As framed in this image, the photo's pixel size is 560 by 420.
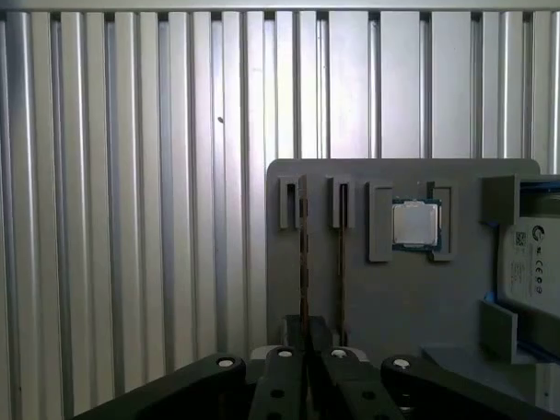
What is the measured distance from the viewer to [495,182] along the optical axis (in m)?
0.253

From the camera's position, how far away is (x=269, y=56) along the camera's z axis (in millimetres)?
274

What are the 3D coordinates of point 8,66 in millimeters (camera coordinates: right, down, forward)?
(-203, -107, 269)

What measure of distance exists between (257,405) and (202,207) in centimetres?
20.5

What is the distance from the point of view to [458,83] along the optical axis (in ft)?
0.907

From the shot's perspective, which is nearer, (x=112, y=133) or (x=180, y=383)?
(x=180, y=383)

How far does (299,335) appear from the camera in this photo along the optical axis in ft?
0.442

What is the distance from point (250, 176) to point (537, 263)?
0.200 meters

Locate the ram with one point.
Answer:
[303, 255]

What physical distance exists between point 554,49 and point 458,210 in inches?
5.75

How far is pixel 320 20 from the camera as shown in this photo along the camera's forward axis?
274 millimetres

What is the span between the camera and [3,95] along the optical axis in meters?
0.270

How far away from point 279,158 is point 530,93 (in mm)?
200

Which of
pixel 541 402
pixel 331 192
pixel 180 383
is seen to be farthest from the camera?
pixel 541 402

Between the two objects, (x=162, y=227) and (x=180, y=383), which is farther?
(x=162, y=227)

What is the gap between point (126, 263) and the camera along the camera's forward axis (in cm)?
27.4

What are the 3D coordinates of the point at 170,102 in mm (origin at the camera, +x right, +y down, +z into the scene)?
(-82, -80, 272)

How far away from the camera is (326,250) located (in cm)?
27.0
